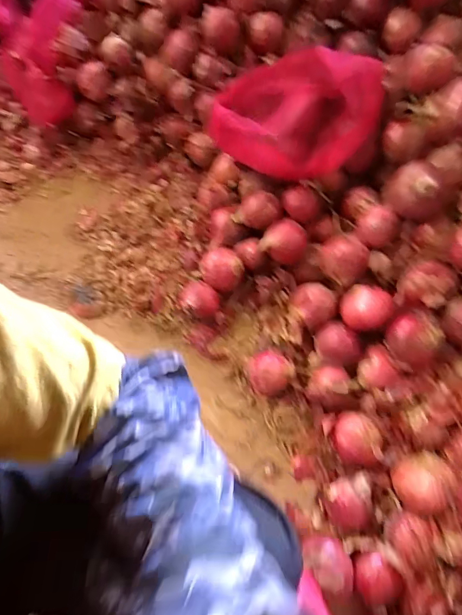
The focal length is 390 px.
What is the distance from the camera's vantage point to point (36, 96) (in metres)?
0.976

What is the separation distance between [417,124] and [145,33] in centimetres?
64.3

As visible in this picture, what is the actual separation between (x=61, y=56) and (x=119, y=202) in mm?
379

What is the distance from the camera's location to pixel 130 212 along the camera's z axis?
888 millimetres

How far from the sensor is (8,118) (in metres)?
0.978

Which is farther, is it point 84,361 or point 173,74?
point 173,74

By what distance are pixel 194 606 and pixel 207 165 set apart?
84.7 cm

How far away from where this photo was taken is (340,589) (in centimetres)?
53.0

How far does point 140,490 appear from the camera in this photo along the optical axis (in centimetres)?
21.1

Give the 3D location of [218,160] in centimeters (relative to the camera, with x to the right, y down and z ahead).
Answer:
(-2.8, -32.2, 85.1)

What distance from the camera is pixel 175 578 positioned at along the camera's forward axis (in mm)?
180

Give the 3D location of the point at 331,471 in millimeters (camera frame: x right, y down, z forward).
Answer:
(168, 275, 650)

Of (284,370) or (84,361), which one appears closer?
(84,361)

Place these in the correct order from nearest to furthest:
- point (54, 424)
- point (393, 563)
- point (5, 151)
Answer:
point (54, 424), point (393, 563), point (5, 151)

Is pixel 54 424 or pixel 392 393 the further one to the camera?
pixel 392 393

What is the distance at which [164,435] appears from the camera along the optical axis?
23.0 centimetres

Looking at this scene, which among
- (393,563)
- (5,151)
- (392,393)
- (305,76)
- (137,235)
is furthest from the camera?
(5,151)

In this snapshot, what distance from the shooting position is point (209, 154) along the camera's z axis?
0.864 metres

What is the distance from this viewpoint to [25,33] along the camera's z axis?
1.051 m

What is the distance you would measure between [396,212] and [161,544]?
24.81 inches

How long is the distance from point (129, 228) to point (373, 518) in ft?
2.364

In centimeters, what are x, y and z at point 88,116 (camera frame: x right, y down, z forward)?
(-34.9, -46.6, 95.0)

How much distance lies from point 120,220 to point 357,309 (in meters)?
0.555
